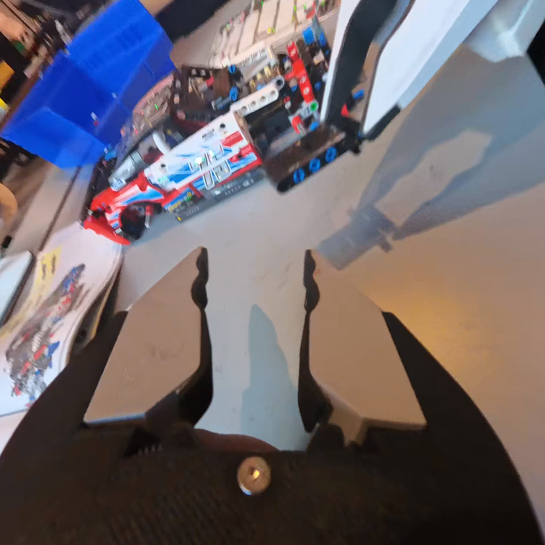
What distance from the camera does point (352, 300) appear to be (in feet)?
0.324

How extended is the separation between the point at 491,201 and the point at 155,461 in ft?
0.576

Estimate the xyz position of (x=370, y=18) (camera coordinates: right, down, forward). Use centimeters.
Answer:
(4.1, -10.8, 12.6)

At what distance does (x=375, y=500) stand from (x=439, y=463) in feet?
0.058

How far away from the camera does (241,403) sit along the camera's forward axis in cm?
16.3

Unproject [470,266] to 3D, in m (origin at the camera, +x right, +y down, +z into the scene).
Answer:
(0.092, -0.003, 0.139)

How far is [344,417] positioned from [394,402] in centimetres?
1.2

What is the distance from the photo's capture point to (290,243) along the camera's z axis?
0.197 m

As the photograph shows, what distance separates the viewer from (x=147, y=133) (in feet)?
0.741

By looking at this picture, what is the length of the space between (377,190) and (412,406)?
145 millimetres

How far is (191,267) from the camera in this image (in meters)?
0.112

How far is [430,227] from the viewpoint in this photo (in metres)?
0.156

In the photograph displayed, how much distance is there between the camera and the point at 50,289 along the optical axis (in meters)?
0.346

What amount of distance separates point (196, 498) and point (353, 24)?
0.553 feet

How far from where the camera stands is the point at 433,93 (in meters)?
0.193

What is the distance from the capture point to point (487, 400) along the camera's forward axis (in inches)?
4.53

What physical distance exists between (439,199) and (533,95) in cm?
7.2

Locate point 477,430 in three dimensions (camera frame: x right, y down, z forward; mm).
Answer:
(43, 34, 62)
